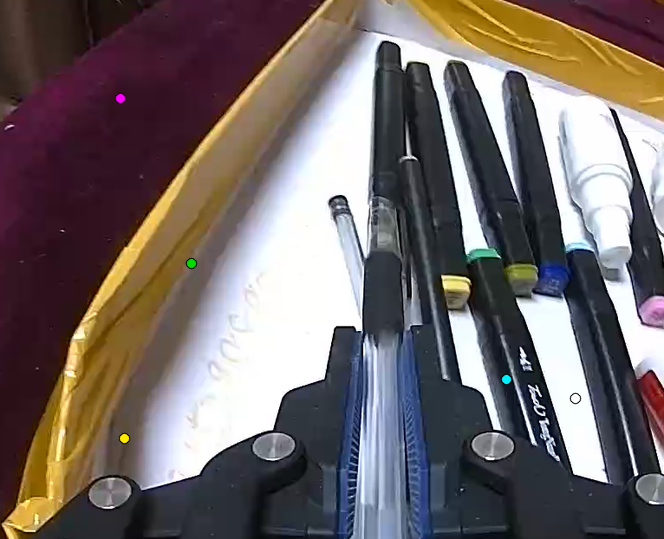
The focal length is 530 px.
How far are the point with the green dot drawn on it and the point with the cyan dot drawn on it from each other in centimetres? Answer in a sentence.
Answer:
The distance from the point with the green dot drawn on it to the point with the cyan dot drawn on it is 10.7 cm.
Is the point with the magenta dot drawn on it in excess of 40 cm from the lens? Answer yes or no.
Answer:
no
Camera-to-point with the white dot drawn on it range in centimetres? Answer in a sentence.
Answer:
The camera sees the point with the white dot drawn on it at a depth of 16.4 cm.
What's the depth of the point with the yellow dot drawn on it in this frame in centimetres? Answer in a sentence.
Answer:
The point with the yellow dot drawn on it has a depth from the camera of 13.7 cm.
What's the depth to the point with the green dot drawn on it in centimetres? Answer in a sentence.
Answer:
The picture puts the point with the green dot drawn on it at a depth of 17.5 cm.
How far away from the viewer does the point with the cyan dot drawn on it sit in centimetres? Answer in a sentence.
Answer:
The distance between the lens and the point with the cyan dot drawn on it is 15.5 cm.
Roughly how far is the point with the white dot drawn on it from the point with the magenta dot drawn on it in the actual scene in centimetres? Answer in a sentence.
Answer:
Measured point to point, the point with the white dot drawn on it and the point with the magenta dot drawn on it are 22.1 cm apart.
